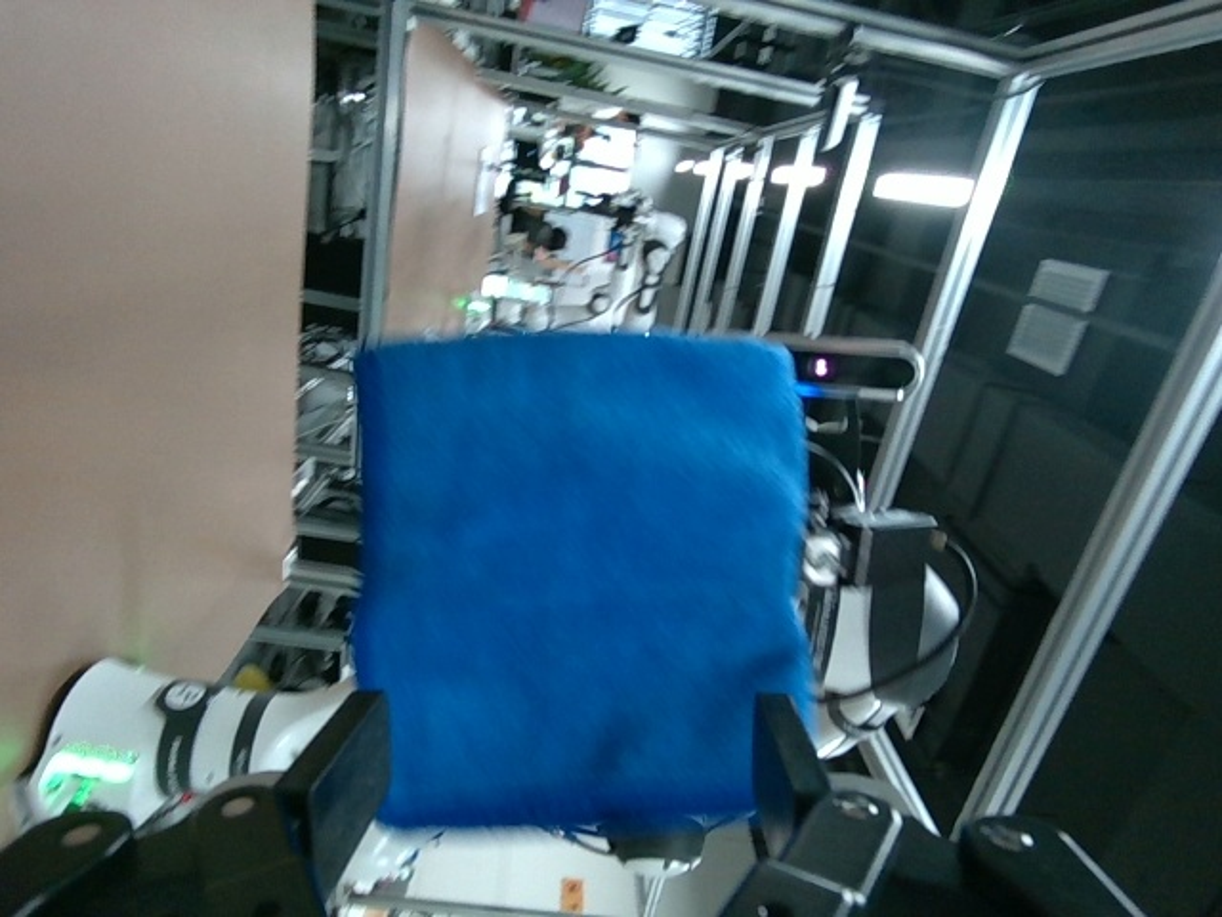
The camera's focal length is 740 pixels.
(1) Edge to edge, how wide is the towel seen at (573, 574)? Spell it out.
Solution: Ten centimetres.
